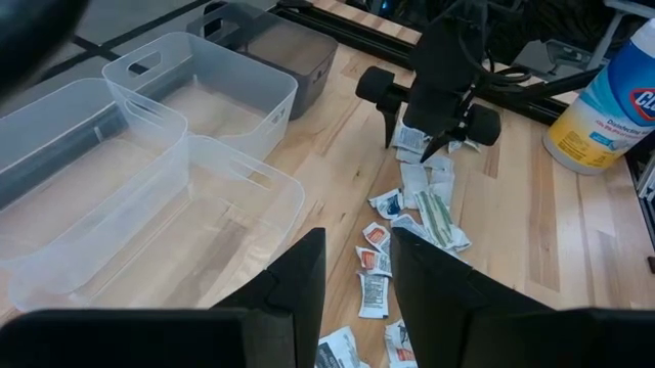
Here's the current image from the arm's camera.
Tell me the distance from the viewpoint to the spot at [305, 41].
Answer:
About 0.651 metres.
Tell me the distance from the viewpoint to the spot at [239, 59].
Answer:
About 0.442 metres.
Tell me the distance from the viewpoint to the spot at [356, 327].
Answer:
About 0.321 metres.
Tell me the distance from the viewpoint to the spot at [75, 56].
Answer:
About 1.775 metres.
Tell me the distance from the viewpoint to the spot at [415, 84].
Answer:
About 0.370 metres.
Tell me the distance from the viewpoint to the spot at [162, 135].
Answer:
About 0.392 metres.
